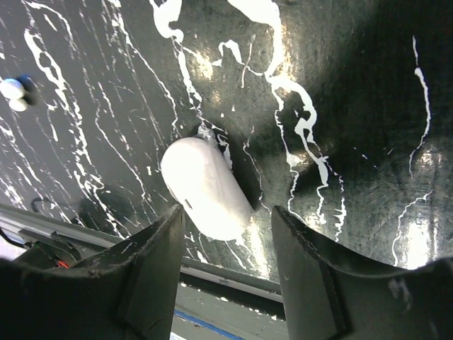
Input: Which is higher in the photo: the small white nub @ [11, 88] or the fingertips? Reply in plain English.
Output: The small white nub @ [11, 88] is higher in the photo.
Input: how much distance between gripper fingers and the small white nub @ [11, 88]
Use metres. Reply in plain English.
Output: Close to 0.218 meters.
